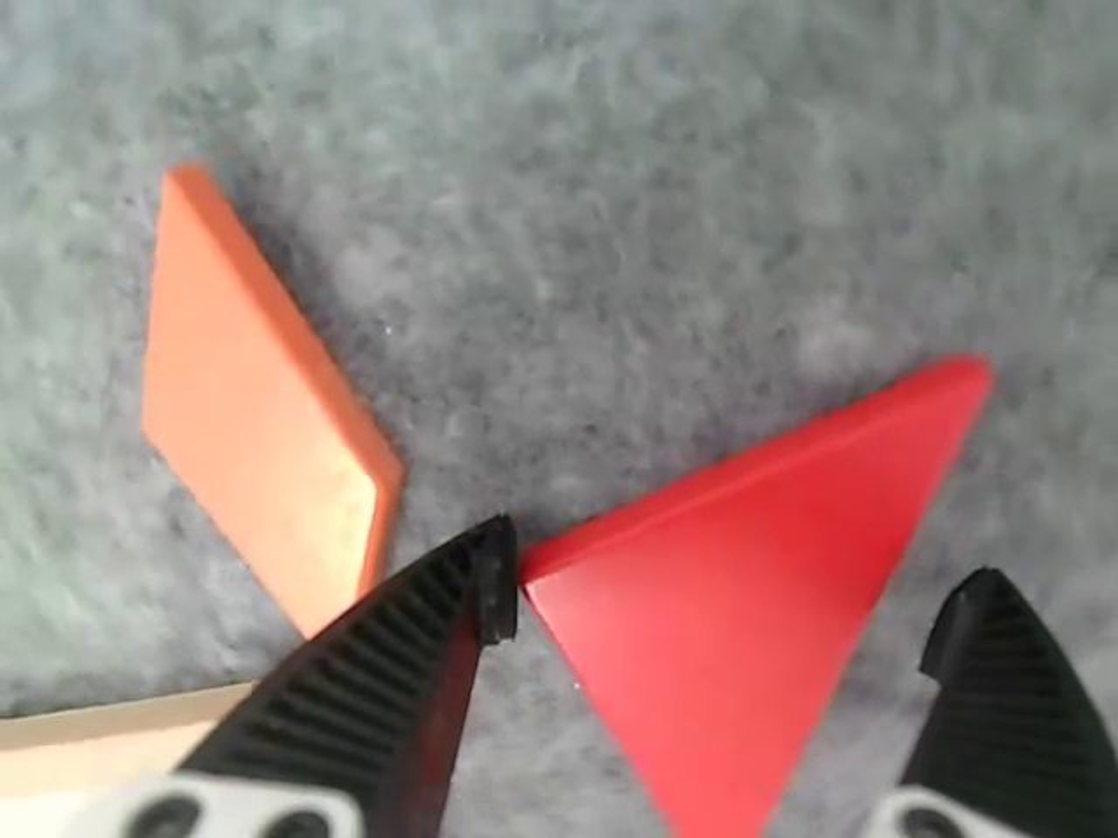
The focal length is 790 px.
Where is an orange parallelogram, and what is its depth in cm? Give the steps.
Position in the image: (261, 419)
Edges: (162, 455), (323, 348)
Size in pixels = √((323 − 162)² + (455 − 348)²) = 193 px
Physical size ≈ 2.8 cm
Depth = focal length × physical size / size in pixels = 790 × 2.8 / 193 = 11.5 cm
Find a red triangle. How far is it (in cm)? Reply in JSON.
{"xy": [769, 524], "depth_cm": 11.2}
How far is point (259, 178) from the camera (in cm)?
10.5
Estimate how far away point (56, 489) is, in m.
0.126
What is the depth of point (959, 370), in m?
0.104
